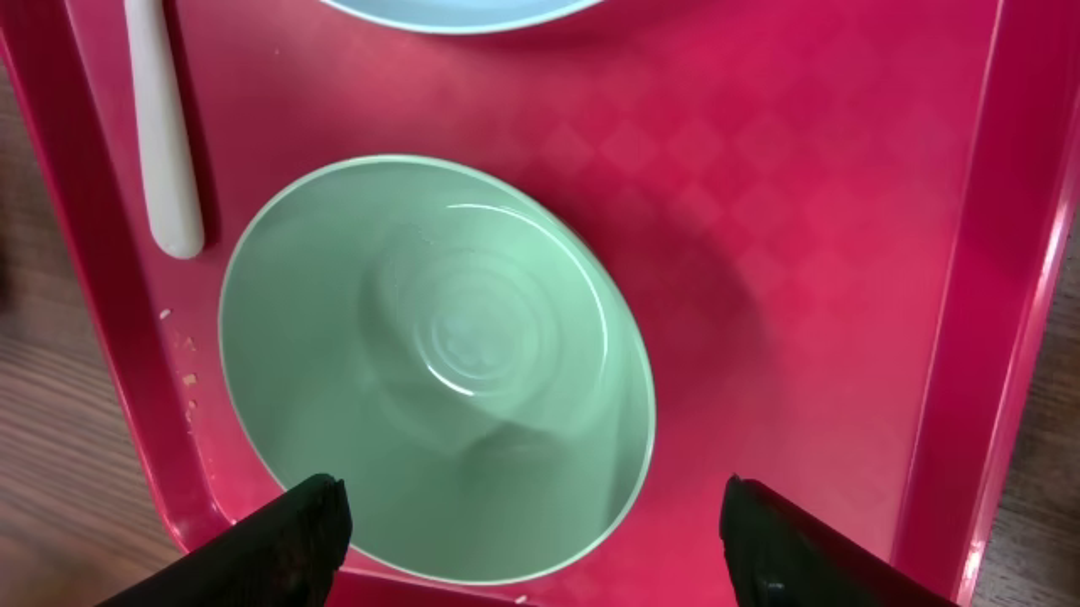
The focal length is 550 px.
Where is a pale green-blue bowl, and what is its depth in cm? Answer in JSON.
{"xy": [437, 365], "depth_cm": 19.0}
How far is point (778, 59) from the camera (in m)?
0.136
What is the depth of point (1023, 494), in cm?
15.6
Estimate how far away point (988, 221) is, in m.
0.131
